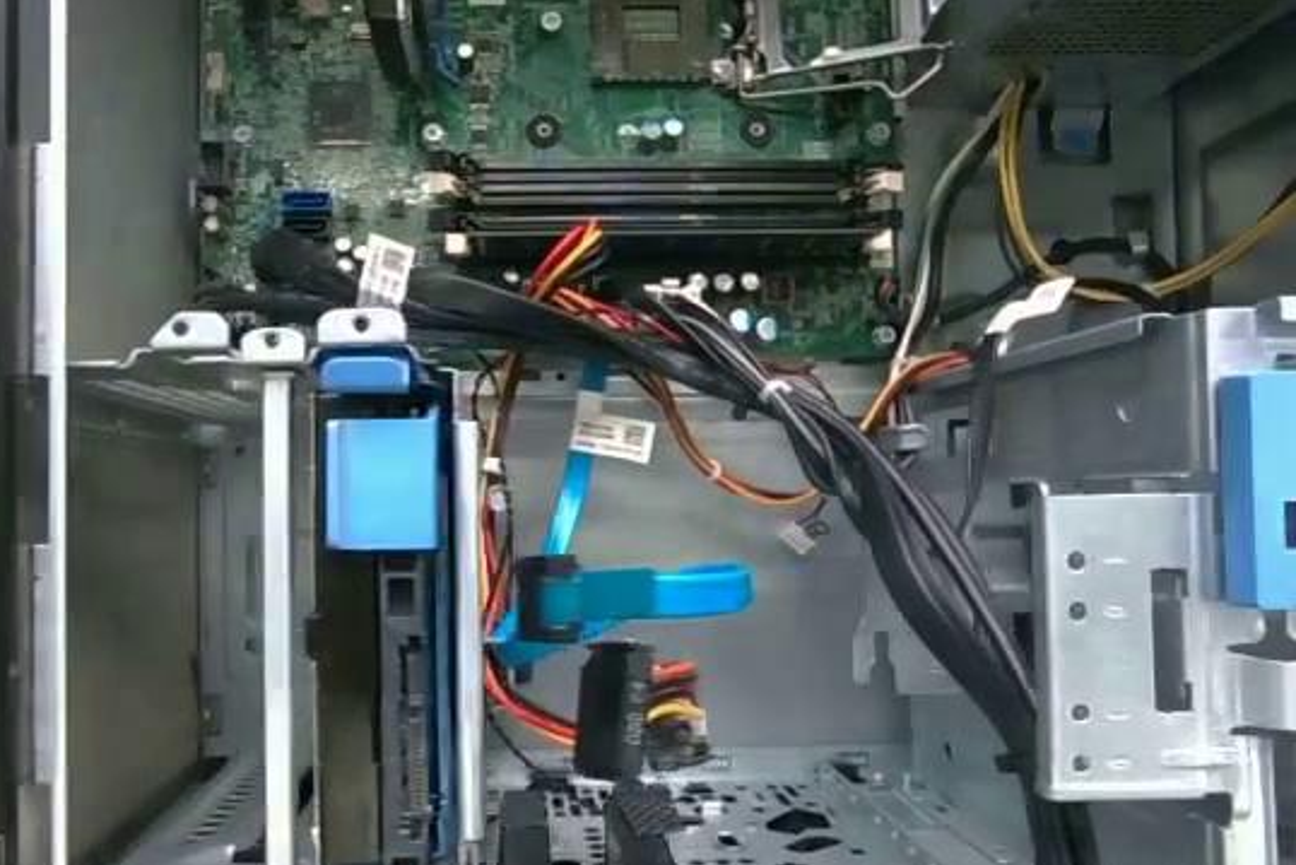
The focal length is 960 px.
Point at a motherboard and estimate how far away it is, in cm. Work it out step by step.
Pixel: (458, 71)
Opposite edges: (203, 119), (894, 119)
Apparent size = 894 - 203 = 691 px
Physical size ≈ 24.6 cm
Depth = focal length * physical size / apparent size = 960 * 24.6 / 691 = 34.2 cm
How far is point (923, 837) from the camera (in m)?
0.274
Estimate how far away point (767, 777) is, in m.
0.343
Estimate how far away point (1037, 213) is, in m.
0.351
